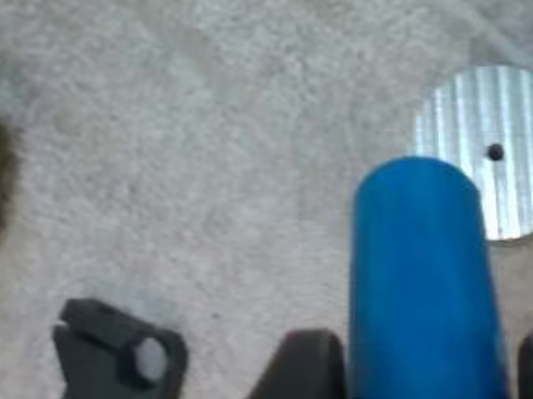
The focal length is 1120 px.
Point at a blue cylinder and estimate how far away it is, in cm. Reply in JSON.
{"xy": [428, 381], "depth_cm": 10.3}
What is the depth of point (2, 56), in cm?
37.3
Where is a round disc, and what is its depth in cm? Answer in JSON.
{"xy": [498, 122], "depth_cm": 31.5}
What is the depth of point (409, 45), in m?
0.35
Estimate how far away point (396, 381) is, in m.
0.10
